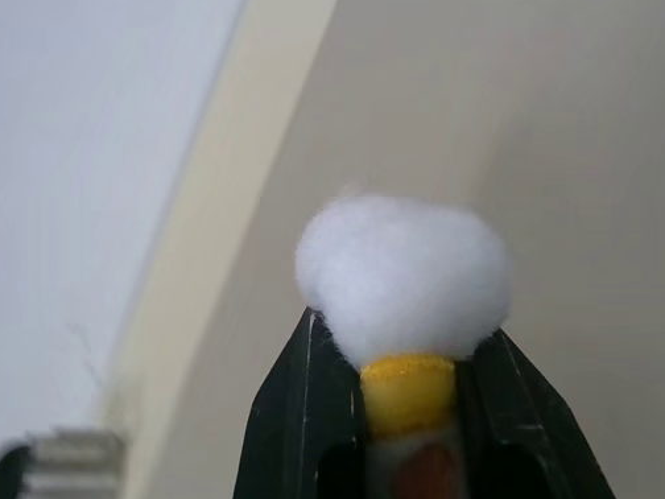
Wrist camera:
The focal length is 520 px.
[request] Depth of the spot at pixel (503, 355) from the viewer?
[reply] approx. 7.1 cm
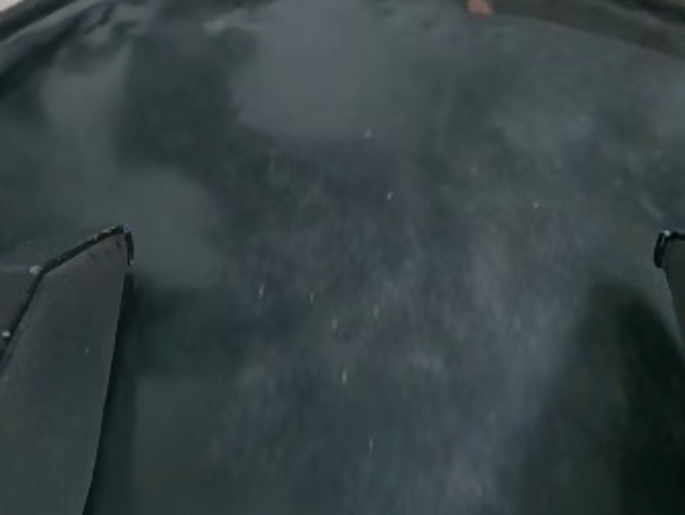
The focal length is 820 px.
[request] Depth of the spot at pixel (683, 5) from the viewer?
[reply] approx. 14.6 cm
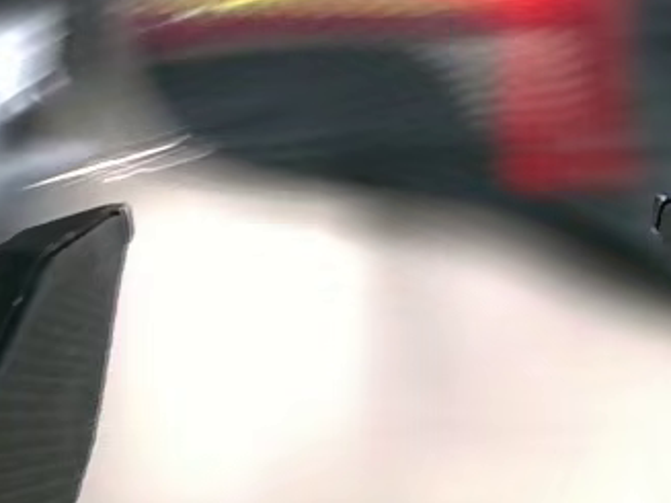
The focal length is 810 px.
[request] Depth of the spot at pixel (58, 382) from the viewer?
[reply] approx. 7.7 cm
